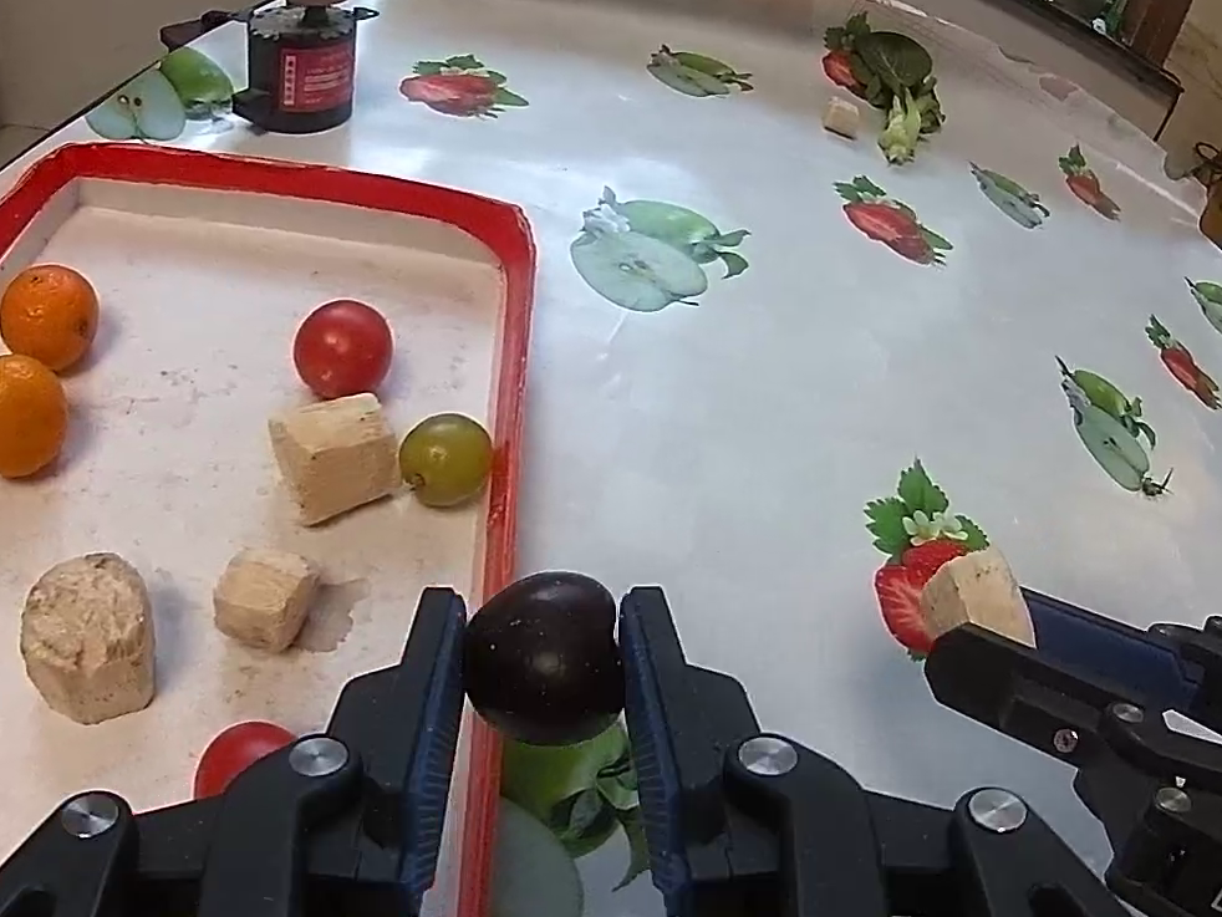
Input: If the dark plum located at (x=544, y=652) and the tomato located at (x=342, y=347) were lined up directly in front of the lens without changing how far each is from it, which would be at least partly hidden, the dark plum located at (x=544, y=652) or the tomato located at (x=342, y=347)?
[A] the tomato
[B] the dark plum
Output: A
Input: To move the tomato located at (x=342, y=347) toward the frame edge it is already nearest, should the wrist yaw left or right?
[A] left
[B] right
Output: B
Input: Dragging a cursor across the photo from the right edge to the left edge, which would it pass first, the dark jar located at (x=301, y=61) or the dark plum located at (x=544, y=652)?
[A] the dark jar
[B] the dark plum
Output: B
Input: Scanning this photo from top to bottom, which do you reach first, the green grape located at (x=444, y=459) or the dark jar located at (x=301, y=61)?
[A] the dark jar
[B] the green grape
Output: A
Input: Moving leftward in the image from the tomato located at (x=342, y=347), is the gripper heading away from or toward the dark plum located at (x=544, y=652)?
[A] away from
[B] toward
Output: A
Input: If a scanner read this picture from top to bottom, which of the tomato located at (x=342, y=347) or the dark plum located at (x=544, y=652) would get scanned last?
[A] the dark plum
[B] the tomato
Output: A
